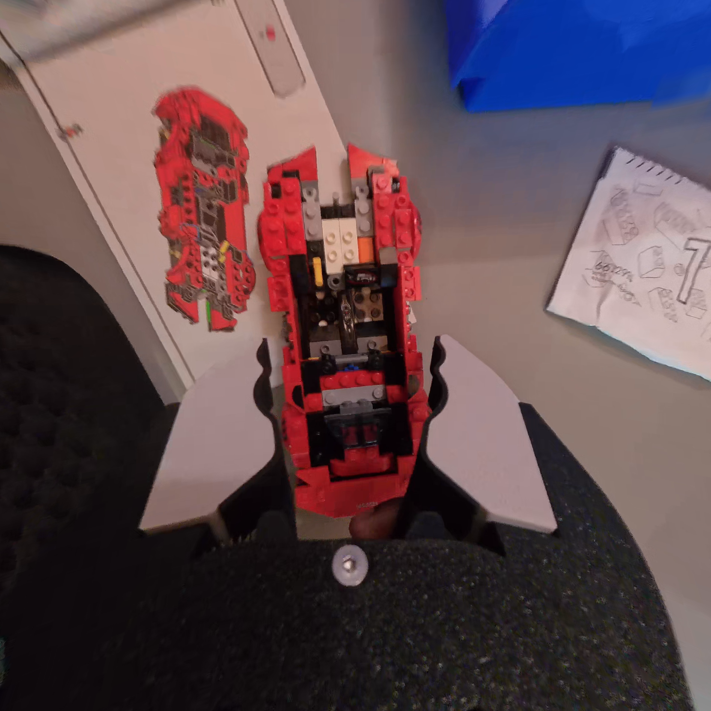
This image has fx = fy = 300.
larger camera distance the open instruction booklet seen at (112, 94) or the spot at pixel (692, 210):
the spot at pixel (692, 210)
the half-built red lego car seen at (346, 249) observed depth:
14.5 centimeters
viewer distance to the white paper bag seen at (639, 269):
16.9 centimeters
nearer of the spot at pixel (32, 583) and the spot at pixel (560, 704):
the spot at pixel (560, 704)
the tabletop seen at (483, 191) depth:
16.3 centimeters
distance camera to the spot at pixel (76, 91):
14.2 centimeters
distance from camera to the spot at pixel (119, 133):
14.5 centimeters
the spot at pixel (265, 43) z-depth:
14.7 centimeters
